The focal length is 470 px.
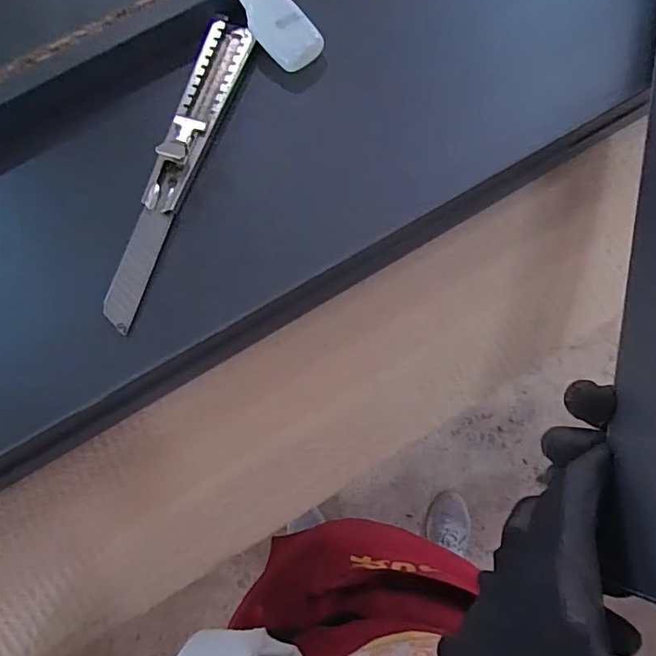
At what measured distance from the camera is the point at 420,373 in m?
0.283

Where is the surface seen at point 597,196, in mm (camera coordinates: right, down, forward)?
(175, -86, 305)

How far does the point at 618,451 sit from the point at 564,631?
0.091 m

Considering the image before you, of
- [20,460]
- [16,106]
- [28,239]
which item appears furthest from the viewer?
[28,239]

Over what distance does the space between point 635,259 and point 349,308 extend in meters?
0.156

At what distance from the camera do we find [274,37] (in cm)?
28.3

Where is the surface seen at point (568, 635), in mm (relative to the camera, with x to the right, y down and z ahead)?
(79, 102, 153)

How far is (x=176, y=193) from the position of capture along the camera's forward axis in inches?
10.50

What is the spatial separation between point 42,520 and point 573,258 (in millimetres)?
349

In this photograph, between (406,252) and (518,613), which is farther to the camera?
(406,252)

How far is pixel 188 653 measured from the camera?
0.201 meters

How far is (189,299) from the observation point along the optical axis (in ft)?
0.846

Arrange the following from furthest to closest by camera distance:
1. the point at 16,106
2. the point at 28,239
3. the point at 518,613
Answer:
the point at 28,239
the point at 16,106
the point at 518,613

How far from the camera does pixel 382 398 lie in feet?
0.918

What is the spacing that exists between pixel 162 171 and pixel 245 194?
1.91 inches

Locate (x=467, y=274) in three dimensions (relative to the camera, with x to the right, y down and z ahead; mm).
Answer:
(87, -33, 291)

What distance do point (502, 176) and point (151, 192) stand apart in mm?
207

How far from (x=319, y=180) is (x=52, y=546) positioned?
265mm

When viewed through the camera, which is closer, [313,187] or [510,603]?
[510,603]

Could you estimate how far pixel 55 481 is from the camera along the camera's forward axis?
0.260 m

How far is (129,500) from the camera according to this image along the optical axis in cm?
26.2

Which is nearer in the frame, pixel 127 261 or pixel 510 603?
pixel 510 603

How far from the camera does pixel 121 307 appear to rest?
24.8 cm
